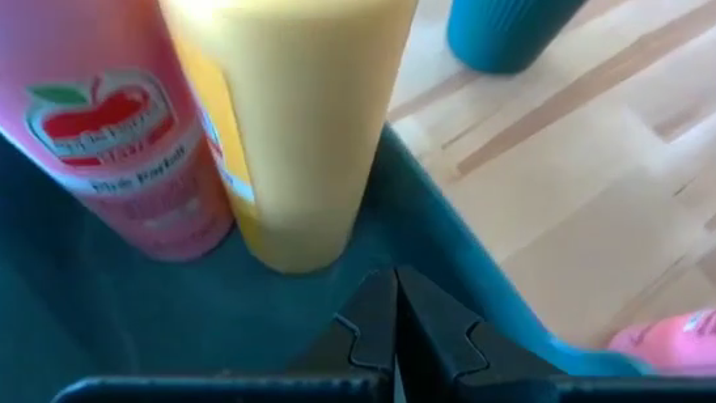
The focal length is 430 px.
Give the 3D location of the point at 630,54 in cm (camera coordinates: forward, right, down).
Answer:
(26.0, 16.5, -8.9)

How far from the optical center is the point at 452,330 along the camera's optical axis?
6.9cm

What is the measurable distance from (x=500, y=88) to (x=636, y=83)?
8.6cm

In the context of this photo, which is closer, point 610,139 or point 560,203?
point 560,203

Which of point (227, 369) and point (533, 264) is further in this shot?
point (533, 264)

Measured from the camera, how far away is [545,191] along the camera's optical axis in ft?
0.697

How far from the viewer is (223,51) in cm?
6.7

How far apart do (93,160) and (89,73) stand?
0.026 meters

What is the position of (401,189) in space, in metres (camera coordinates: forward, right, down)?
(0.161, 0.016, -0.005)

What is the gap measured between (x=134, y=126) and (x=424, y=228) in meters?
0.102

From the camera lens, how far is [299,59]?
0.067m

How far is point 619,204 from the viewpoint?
0.702ft

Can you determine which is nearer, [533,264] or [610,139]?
[533,264]

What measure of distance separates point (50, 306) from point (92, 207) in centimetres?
4.5

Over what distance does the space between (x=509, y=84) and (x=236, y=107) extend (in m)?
0.198

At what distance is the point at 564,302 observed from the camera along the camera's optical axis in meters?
0.189

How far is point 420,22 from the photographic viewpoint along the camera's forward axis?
253mm

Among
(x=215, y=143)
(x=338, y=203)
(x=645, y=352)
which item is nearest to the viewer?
(x=215, y=143)

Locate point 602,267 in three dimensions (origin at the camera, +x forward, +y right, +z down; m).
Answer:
(0.198, 0.115, 0.031)

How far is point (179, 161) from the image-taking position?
115 mm

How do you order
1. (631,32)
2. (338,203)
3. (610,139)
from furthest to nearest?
(631,32) > (610,139) > (338,203)

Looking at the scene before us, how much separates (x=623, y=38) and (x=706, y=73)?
0.052m

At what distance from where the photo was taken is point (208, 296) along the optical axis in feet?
0.560
